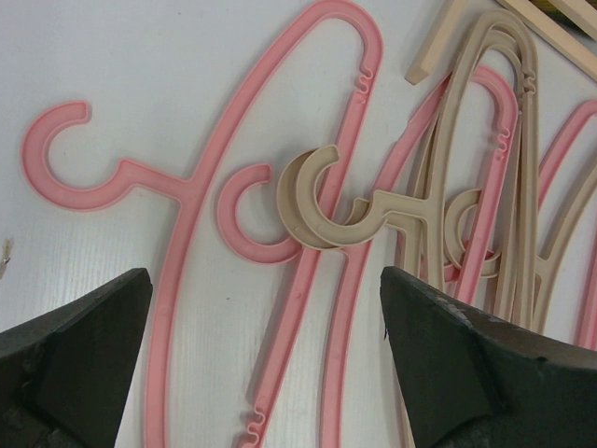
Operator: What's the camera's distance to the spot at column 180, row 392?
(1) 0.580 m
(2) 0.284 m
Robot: (2)
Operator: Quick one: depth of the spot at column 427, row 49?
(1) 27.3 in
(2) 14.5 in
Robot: (2)
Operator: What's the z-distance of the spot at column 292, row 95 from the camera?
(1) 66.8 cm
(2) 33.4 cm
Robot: (2)
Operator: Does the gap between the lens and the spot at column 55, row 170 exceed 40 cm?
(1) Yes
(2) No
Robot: (2)
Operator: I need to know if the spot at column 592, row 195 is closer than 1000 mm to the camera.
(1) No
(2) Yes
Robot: (2)
